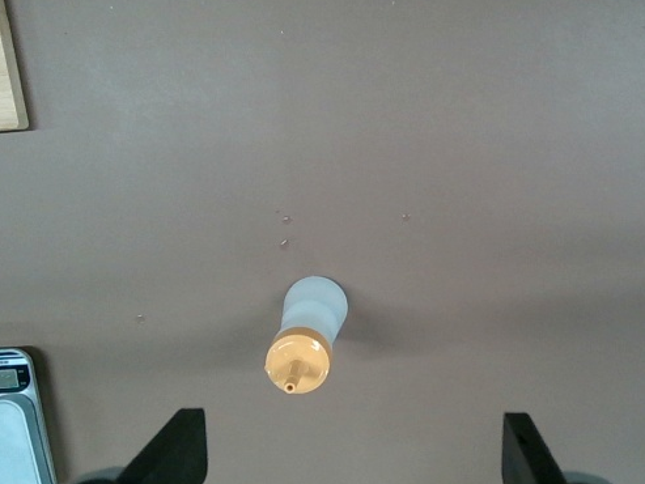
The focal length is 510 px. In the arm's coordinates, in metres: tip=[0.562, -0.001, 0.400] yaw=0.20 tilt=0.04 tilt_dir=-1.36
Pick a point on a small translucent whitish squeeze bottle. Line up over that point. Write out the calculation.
Small translucent whitish squeeze bottle: at (314, 315)
Where the gripper would land: (378, 237)
Offset right in the picture ≈ -0.058 m
Offset up in the picture ≈ -0.056 m
Picture right, in the arm's axes = (cos(yaw), sin(yaw)) = (cos(0.20), sin(0.20)) = (0.980, 0.199)
Picture up, in the arm's axes = (-sin(yaw), cos(yaw)) = (-0.199, 0.980)
Move = offset right × picture right + offset up × picture up = -0.058 × (0.980, 0.199) + (-0.056) × (-0.199, 0.980) = (-0.046, -0.066) m
New position = tip + move = (0.562, -0.001) + (-0.046, -0.066) = (0.516, -0.067) m
Length of the move = √((-0.046)² + (-0.066)²) = 0.080 m
Lined up already (within 0.02 m)? 0.080 ≥ 0.02, so no
